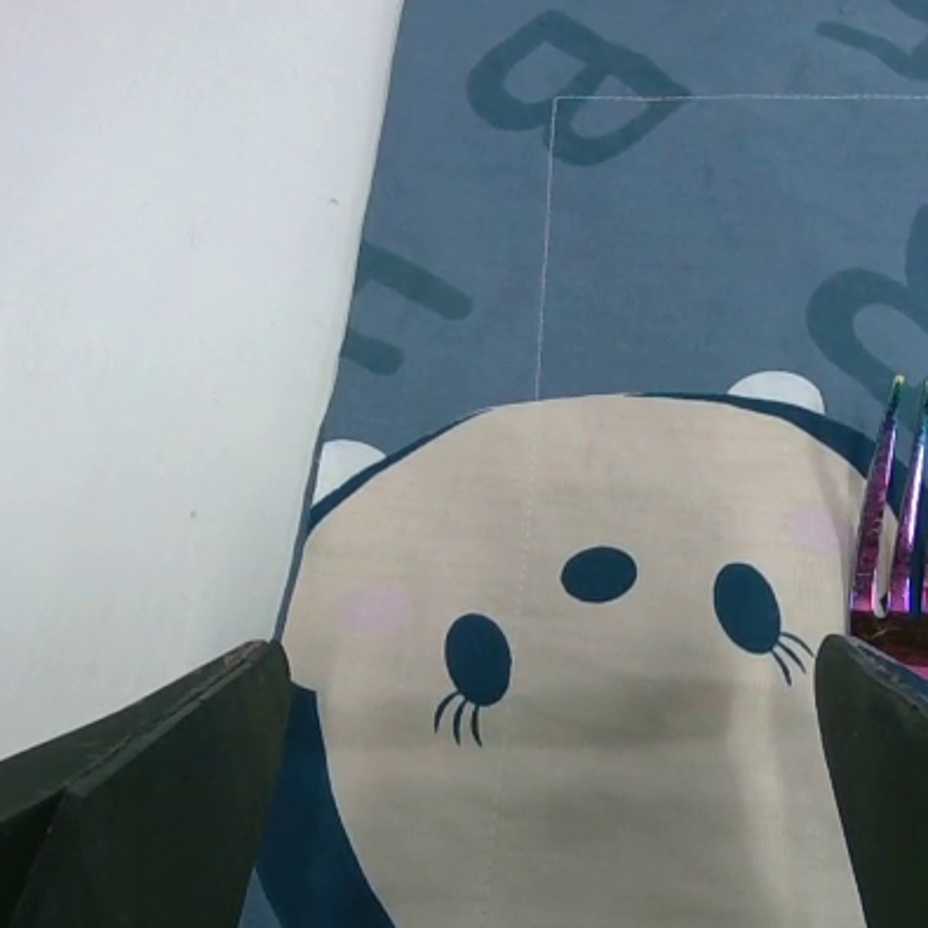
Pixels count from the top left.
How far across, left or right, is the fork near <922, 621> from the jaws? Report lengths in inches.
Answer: For the fork near <922, 621>: 3.0 in right.
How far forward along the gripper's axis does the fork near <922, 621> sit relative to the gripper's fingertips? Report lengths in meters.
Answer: 0.026 m ahead.
